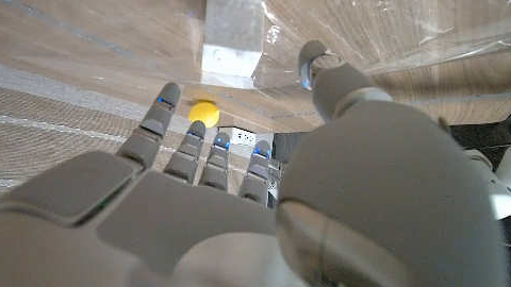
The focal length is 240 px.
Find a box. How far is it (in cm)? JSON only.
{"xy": [233, 36], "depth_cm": 21.5}
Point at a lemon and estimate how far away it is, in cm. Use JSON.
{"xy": [202, 112], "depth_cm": 54.2}
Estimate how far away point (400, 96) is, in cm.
42.8
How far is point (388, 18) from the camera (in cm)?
22.9
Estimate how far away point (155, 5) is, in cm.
23.4
